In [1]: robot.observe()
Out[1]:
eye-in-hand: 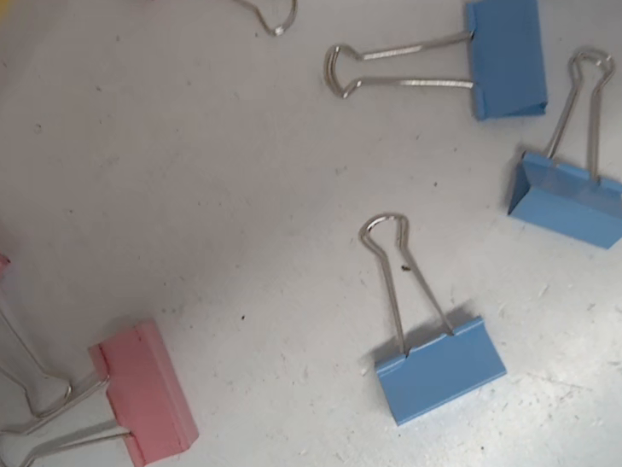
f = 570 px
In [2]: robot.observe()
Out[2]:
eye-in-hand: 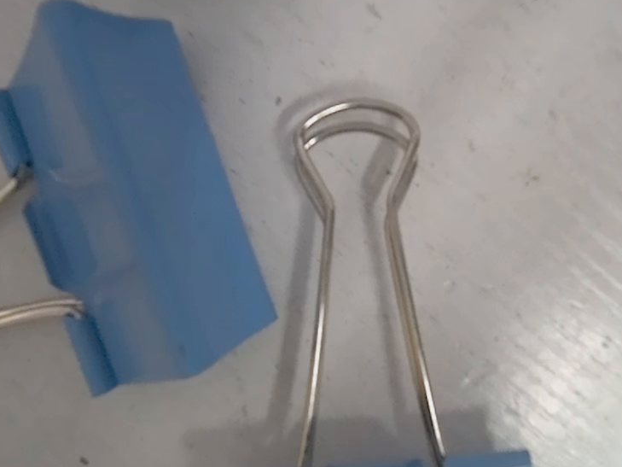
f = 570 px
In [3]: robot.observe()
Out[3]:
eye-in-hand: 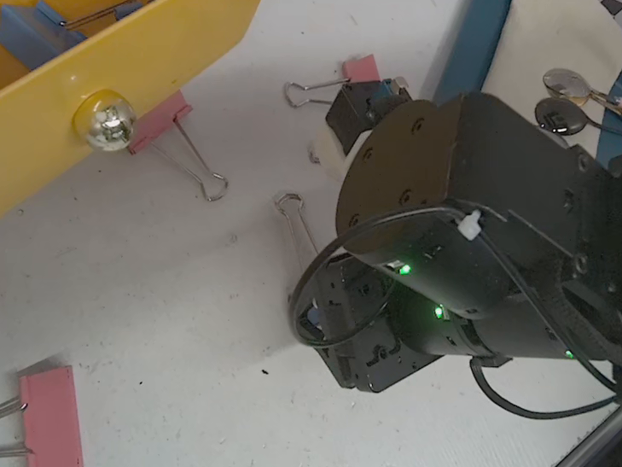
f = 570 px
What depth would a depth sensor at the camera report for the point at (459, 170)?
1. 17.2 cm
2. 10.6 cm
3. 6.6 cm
1
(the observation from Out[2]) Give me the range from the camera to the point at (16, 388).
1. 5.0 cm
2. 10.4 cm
2
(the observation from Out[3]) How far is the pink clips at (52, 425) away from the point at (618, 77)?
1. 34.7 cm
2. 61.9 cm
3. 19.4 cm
2
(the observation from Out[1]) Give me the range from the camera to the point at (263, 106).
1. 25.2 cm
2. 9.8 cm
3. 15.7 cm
1
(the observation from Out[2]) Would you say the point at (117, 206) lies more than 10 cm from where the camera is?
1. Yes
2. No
2
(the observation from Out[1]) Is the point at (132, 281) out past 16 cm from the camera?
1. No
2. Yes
2
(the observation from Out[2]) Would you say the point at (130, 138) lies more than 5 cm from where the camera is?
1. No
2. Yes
2
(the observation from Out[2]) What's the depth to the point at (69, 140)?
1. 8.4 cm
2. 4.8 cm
1
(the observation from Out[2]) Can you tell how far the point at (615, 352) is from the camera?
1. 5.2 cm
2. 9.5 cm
2
